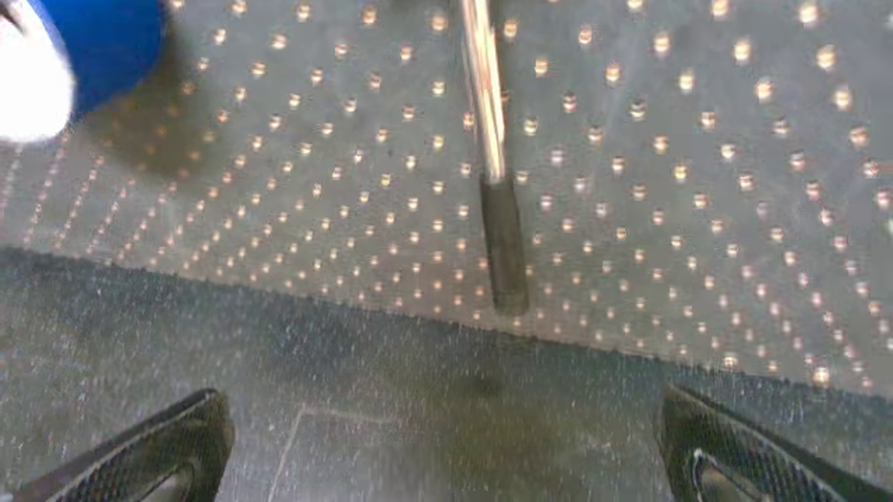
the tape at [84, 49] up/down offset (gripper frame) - 6 cm up
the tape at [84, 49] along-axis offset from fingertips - 9 cm
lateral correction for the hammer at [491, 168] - 2 cm right
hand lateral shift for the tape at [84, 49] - 12 cm left
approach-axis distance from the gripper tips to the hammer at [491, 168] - 12 cm
